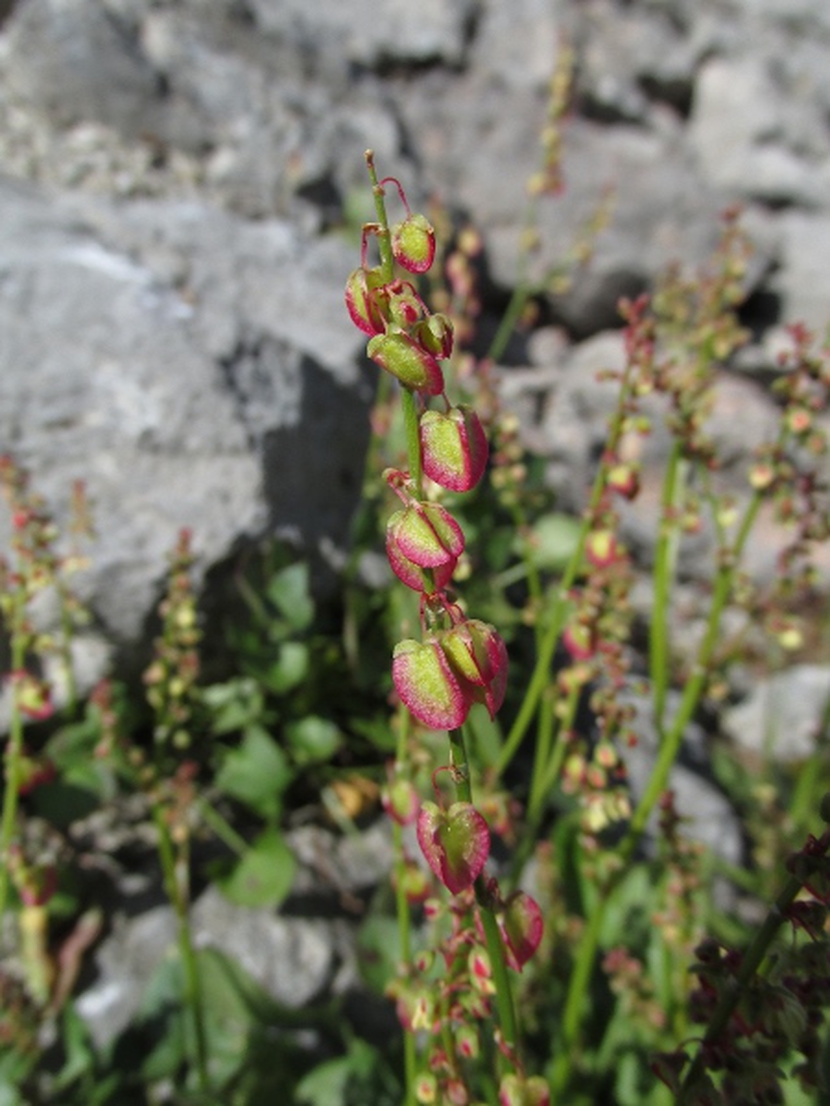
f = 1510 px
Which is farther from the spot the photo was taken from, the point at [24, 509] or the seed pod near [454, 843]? point at [24, 509]
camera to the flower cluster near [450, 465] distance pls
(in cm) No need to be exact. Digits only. 11
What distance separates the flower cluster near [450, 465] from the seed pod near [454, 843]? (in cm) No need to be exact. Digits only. 3
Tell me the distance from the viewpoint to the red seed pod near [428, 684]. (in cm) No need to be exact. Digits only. 11
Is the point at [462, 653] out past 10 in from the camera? Nope.
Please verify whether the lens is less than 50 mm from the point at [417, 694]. Nope.
